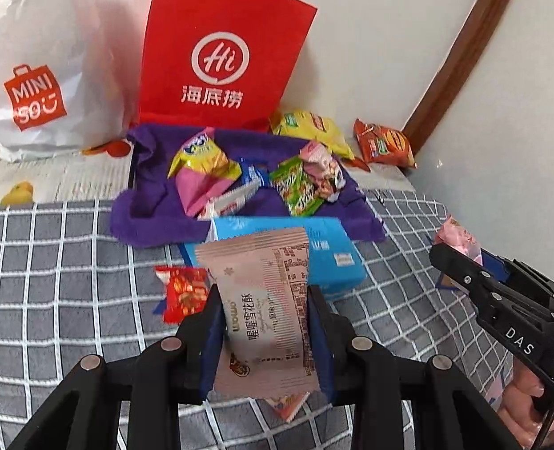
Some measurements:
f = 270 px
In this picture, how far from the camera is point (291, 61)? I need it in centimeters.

Depth: 36.5 cm.

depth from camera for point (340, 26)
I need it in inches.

The camera is 16.8 in from point (340, 26).

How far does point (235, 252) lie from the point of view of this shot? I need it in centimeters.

It's about 11.4 cm away.

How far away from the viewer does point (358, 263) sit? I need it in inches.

Approximately 11.5 in.

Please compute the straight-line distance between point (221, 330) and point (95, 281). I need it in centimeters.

Around 20.9 cm, point to point.

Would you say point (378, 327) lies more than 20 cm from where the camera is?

Yes.

